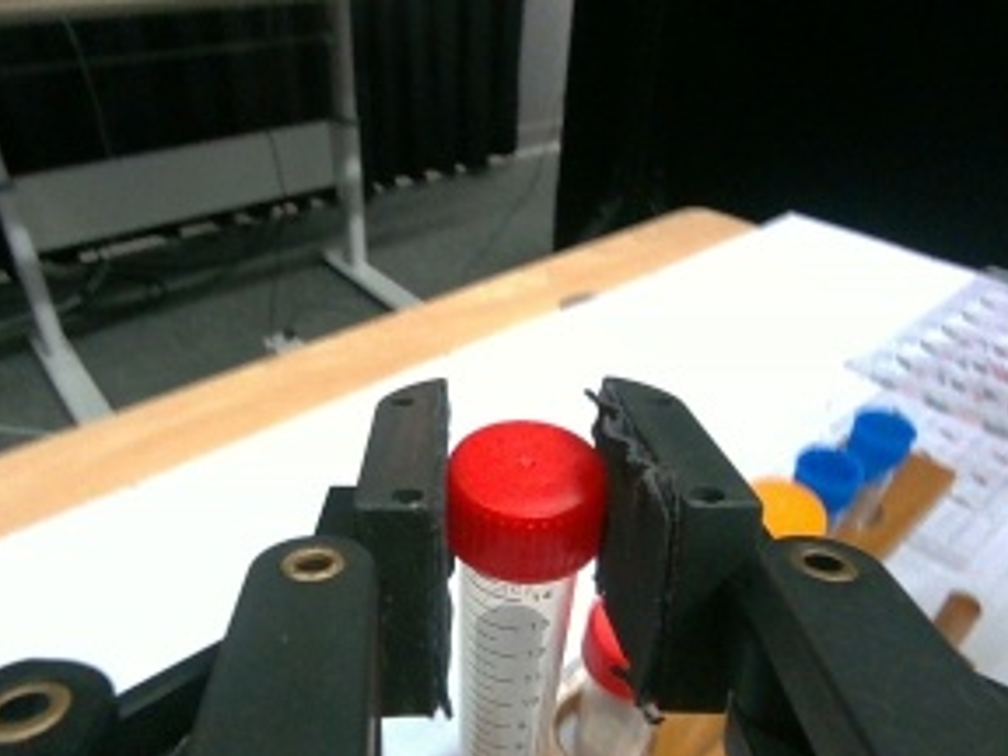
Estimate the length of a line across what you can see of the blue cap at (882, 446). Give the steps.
Actual span ≈ 1.7 cm
Opposite edges: (854, 419), (899, 463)
Span in pixels = sqrt((899 - 854)^2 + (463 - 419)^2) = 63 px
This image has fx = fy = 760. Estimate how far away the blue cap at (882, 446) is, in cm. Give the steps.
Depth = focal length * actual span / span in pixels = 760 * 1.7 / 63 = 20.5 cm
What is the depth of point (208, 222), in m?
2.22
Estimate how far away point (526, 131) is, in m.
2.82
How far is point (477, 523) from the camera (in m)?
0.09
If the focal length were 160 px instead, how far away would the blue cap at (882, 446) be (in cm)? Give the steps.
Depth = focal length * actual span / span in pixels = 160 * 1.7 / 63 = 4.3 cm
